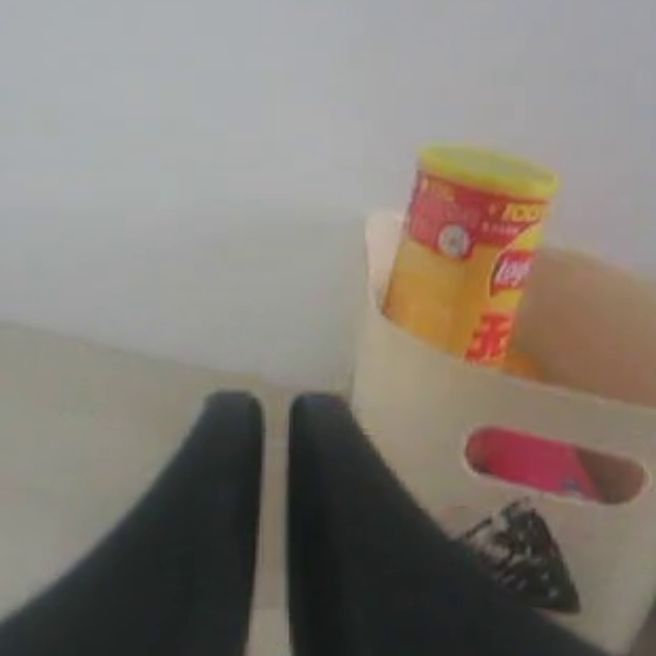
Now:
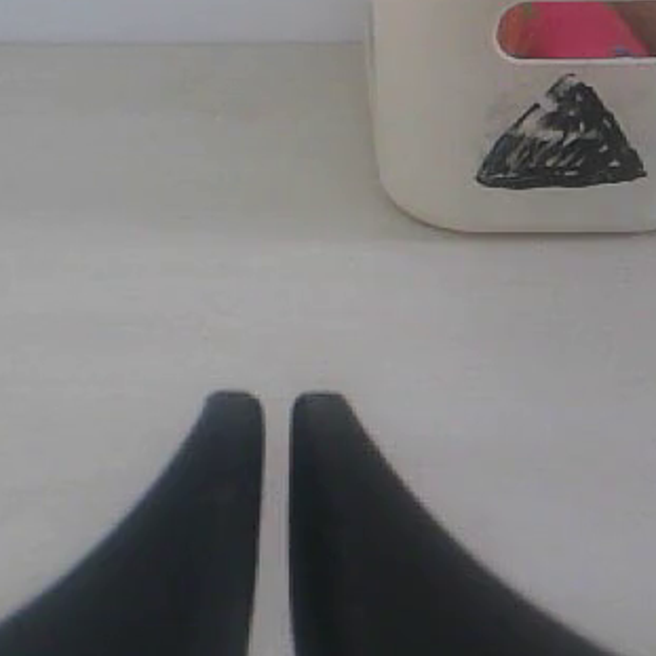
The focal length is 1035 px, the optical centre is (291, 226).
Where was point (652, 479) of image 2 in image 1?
out of view
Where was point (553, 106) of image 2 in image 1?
[504, 526]
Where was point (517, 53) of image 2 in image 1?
[480, 469]
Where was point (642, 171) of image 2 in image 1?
[577, 607]
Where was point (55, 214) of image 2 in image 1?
[4, 515]
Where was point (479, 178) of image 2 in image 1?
hidden
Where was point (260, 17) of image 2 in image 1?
[242, 358]
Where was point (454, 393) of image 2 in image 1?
out of view
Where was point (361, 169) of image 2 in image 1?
hidden
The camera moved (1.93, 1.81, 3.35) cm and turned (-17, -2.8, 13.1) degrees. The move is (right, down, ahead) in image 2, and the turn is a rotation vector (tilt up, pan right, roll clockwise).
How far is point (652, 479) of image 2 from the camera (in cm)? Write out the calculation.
In image 1: out of view, so can't triangulate
Depth by eye ~ 36.8 cm
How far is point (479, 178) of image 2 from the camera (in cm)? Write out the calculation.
In image 1: hidden, so can't triangulate
Depth by eye ~ 47.3 cm
